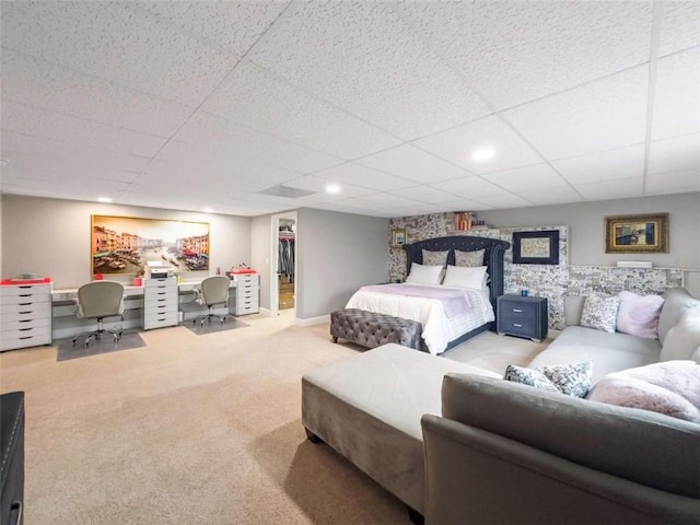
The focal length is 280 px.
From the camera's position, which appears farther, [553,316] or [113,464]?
[553,316]

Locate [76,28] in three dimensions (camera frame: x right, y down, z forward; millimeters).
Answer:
(-993, -846, 1031)

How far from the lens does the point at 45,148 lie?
220cm

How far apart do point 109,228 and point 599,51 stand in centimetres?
631

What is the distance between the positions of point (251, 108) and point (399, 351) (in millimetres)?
2095

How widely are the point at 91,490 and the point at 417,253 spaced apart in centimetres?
563

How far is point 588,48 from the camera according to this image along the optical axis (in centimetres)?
112

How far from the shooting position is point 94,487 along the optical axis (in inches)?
64.4

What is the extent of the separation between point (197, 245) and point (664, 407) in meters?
6.47

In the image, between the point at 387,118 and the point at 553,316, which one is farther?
the point at 553,316

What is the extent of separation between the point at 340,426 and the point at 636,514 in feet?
4.32

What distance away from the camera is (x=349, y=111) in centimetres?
163

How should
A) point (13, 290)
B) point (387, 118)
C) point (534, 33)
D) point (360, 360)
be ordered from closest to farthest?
point (534, 33)
point (387, 118)
point (360, 360)
point (13, 290)

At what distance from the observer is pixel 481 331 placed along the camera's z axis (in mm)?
4719

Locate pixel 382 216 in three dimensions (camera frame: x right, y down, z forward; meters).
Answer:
(0.72, -1.04, 6.35)

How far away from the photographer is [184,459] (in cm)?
185

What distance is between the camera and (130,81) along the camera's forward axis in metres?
1.35

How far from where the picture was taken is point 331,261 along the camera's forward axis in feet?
18.7

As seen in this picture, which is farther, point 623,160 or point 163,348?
point 163,348

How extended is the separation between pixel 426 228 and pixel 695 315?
426 cm

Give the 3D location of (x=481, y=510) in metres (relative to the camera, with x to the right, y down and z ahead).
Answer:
(0.48, 0.91, 1.04)

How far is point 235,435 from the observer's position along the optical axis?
209cm

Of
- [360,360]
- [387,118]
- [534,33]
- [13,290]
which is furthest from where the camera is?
[13,290]
